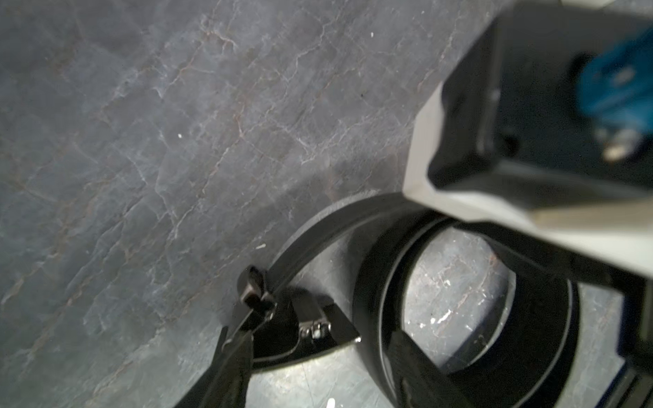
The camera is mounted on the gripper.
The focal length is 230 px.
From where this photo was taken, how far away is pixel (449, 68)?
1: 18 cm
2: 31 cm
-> 1
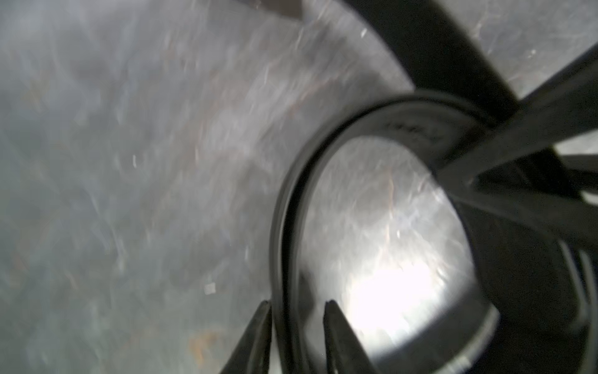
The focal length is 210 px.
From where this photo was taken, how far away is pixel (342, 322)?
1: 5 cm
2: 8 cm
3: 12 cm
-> 2
